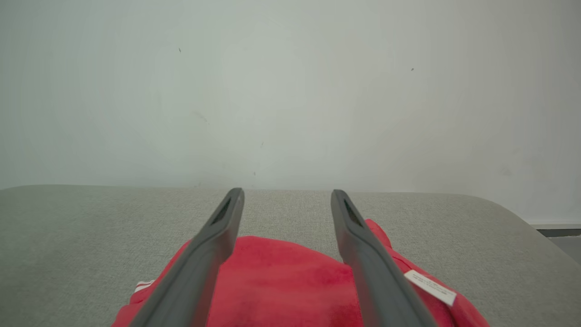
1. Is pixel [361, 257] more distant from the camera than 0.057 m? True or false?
True
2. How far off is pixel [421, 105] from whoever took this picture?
56 cm
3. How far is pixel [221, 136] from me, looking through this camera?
63 cm
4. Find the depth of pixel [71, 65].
56 cm
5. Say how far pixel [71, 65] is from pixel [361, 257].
82 cm
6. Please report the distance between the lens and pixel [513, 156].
61 cm
